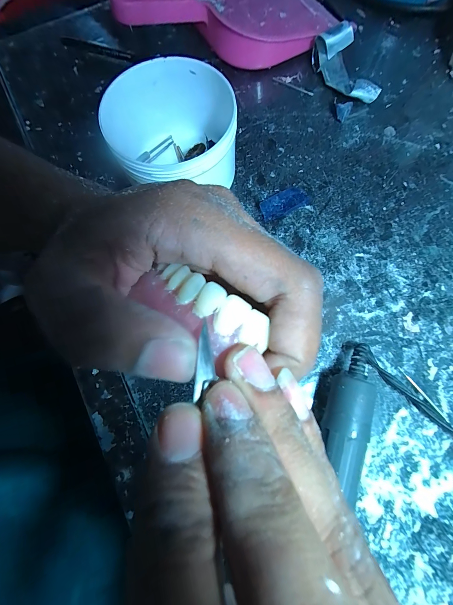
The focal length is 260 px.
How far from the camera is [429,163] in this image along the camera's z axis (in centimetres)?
22.9

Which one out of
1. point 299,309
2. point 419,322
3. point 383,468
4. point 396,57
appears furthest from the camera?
point 396,57

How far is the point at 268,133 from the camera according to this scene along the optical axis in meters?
0.242

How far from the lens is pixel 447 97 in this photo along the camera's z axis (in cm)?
24.7

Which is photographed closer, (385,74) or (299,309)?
(299,309)

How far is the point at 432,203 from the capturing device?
0.221 m

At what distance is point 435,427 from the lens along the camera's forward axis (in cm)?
18.0

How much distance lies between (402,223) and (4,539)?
351 mm

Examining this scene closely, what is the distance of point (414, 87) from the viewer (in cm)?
25.1

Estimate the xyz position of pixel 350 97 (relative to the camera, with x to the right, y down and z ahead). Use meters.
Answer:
(0.112, -0.186, 0.239)

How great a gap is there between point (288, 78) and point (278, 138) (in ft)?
0.214

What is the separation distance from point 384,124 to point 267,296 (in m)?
0.262

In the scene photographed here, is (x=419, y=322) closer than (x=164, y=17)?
Yes

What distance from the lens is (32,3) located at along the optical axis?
0.979 ft

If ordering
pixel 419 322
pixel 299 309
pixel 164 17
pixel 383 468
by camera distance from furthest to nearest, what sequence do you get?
pixel 164 17 > pixel 419 322 > pixel 383 468 > pixel 299 309

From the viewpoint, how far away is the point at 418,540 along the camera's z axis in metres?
0.165

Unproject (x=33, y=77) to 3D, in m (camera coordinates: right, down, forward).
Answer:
(-0.200, -0.233, 0.273)

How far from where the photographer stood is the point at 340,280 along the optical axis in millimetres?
207

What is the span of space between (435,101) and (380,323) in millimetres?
223

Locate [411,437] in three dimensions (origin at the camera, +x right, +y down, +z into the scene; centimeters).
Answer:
(12.6, 9.2, 17.9)

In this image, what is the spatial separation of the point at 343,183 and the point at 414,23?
20.7 cm

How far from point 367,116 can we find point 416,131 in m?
0.045
